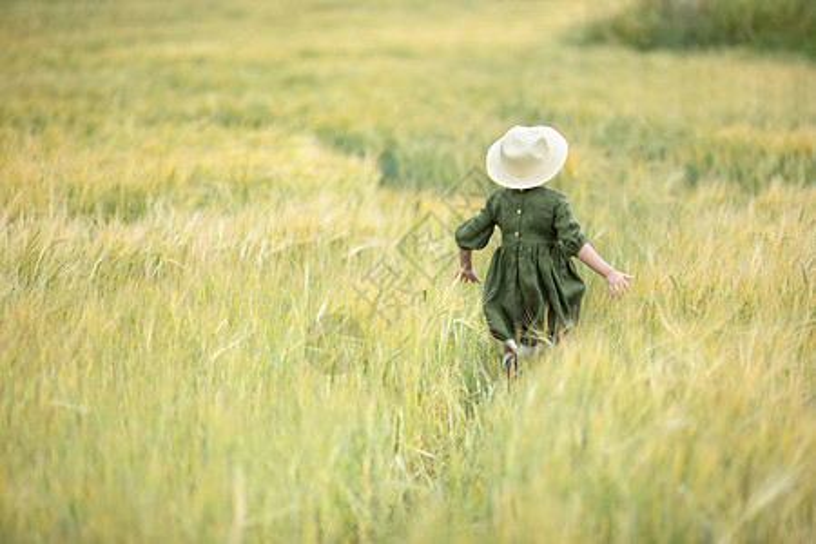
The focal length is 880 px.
Measured from the camera, the girl at (530, 245) is 329 centimeters away.
The straw hat at (526, 156) lies at a distance from the girl at (530, 245) of about 34 centimeters.
Measured from the camera, the straw hat at (526, 156) is 318 centimeters away.
The Euclidean distance from the surface at (718, 427) to the surface at (682, 301) measures 91 centimeters.
The estimated distance from the surface at (528, 136) to the surface at (86, 427) is 180 centimeters.
The depth offset of the surface at (682, 301) relative to the surface at (718, 427) is 83 centimeters.
Of the surface at (86, 427) and the surface at (528, 136), the one farther from the camera is the surface at (528, 136).
